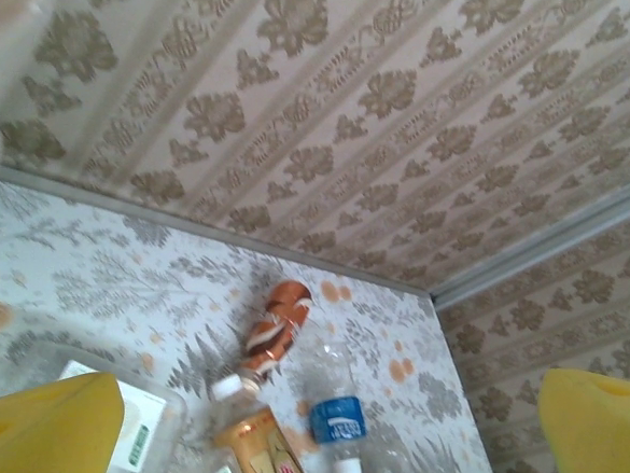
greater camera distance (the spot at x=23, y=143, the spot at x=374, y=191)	the spot at x=374, y=191
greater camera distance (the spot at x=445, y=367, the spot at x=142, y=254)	the spot at x=445, y=367
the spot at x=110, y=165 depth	484 millimetres
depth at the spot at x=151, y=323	456 millimetres
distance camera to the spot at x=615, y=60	492 millimetres
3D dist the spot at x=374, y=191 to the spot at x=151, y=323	352 millimetres
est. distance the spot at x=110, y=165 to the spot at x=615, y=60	610 millimetres
